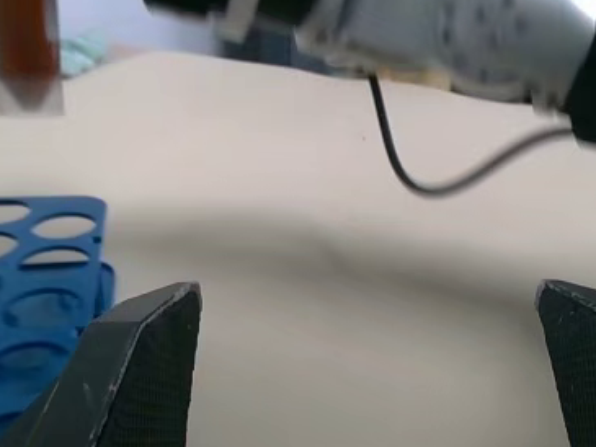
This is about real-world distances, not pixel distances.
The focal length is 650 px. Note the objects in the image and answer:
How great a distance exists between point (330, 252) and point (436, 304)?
2.87 inches

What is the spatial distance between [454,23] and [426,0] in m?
0.015

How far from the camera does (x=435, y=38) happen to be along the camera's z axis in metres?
0.266

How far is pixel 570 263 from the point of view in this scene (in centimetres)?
36.8

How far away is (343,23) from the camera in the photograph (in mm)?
268

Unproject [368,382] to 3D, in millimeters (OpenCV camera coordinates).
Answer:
(29, 67, 266)

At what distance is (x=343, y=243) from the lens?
37.6 centimetres

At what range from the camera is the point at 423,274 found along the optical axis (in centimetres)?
34.9

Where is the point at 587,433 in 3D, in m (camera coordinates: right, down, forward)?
(0.039, 0.029, 0.085)

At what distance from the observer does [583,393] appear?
0.286 ft

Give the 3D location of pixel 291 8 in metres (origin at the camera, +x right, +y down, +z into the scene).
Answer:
(-0.003, -0.087, 0.265)

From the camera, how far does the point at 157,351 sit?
8.0cm

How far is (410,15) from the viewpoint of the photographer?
10.42 inches

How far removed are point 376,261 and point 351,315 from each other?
0.058 m

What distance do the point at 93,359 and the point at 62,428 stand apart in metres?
0.010

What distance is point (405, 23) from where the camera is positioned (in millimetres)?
266
